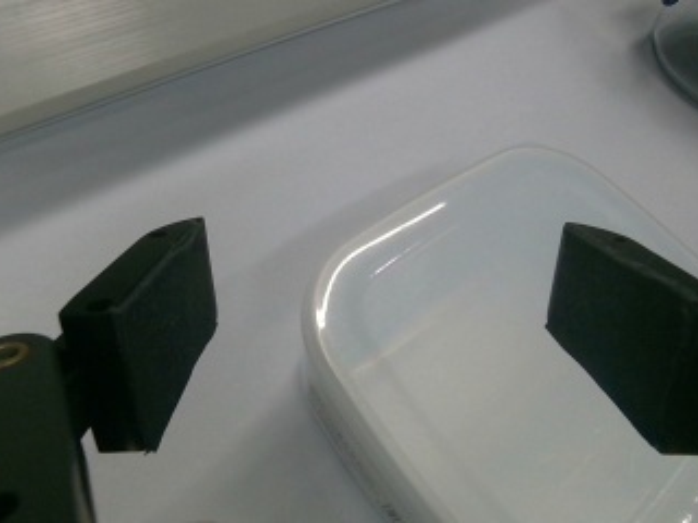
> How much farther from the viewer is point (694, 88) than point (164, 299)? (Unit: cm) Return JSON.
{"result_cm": 23.7}
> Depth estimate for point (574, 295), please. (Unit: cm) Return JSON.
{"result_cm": 10.0}
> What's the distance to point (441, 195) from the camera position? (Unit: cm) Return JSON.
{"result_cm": 23.6}
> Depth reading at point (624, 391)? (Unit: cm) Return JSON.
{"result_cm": 8.7}
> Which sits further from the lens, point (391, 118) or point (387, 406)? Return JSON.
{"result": "point (391, 118)"}
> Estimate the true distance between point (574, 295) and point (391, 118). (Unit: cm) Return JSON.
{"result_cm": 18.1}
